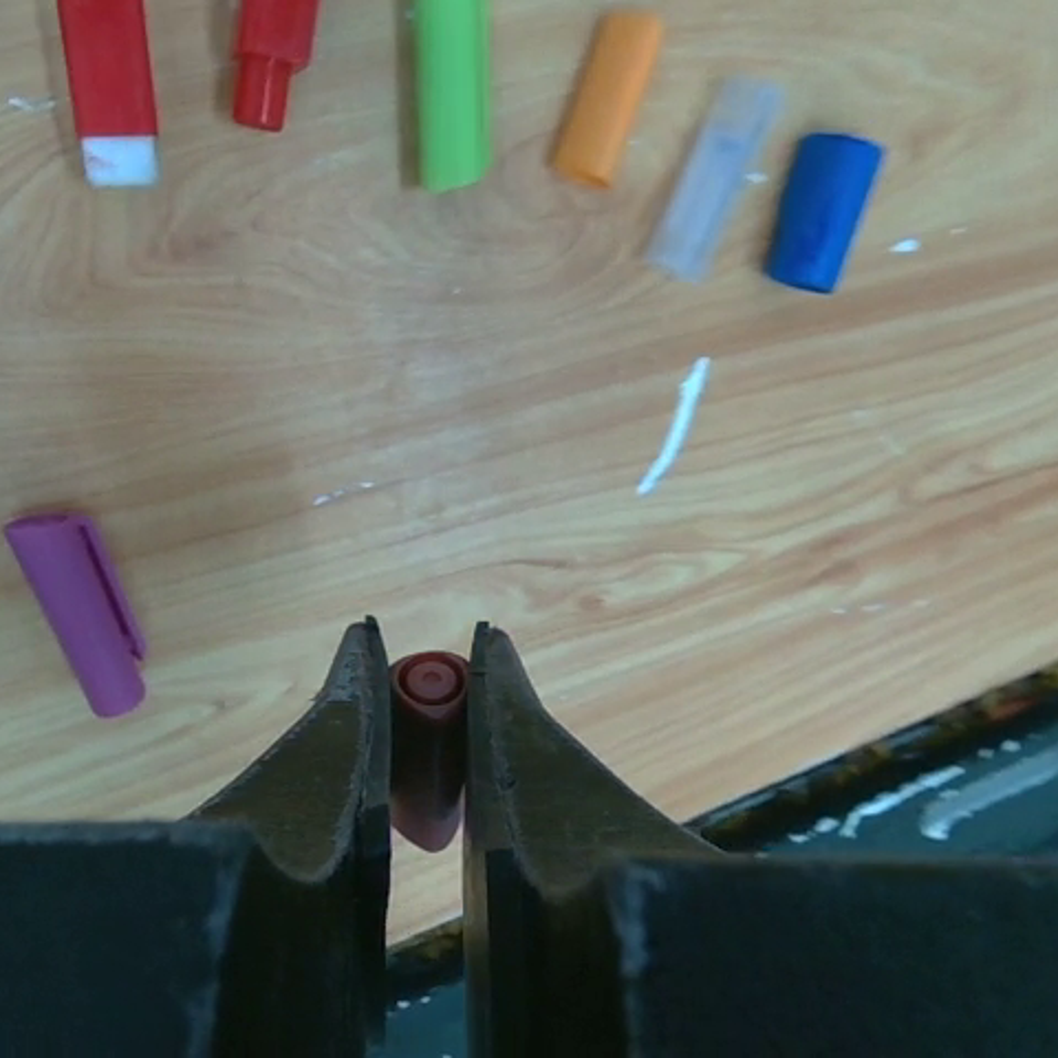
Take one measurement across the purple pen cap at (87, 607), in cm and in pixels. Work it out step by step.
Actual size ≈ 1.4 cm
Endpoints: (50, 627), (121, 591)
Size in the image = √((121 - 50)² + (627 - 591)²) = 80 px
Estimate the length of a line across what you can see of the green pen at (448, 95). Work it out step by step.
Actual size ≈ 1.3 cm
Endpoints: (418, 96), (489, 94)
Size in the image = √((489 - 418)² + (96 - 94)²) = 71 px
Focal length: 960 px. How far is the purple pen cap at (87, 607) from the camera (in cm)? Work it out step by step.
Distance from the camera = focal length × actual size / size in the image = 960 × 1.4 / 80 = 16.8 cm
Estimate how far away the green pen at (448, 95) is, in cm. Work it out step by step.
Distance from the camera = focal length × actual size / size in the image = 960 × 1.3 / 71 = 17.6 cm
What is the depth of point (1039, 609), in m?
0.280
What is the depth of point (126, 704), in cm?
18.4
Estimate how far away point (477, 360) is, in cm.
19.6
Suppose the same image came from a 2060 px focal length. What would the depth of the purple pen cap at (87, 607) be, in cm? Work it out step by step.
Distance from the camera = focal length × actual size / size in the image = 2060 × 1.4 / 80 = 36.0 cm
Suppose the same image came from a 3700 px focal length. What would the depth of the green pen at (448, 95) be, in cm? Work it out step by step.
Distance from the camera = focal length × actual size / size in the image = 3700 × 1.3 / 71 = 67.7 cm
